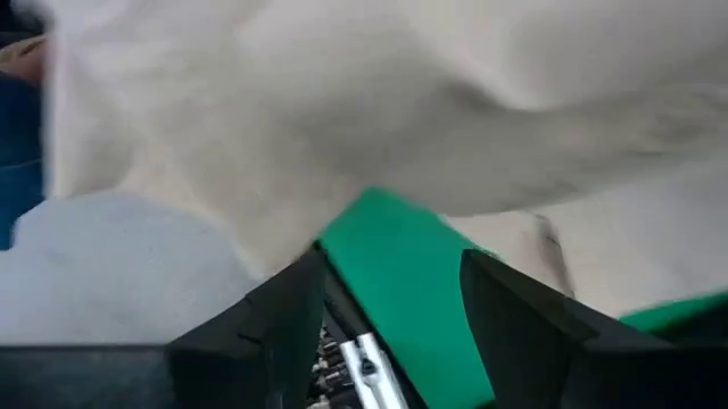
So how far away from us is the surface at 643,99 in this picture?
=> about 18.1 centimetres
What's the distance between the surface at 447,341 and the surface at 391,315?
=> about 4.7 centimetres
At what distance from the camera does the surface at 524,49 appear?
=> about 16.0 centimetres
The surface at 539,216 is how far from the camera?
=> about 20.5 centimetres
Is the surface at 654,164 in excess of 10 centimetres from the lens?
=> yes
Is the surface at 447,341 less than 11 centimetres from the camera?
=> no
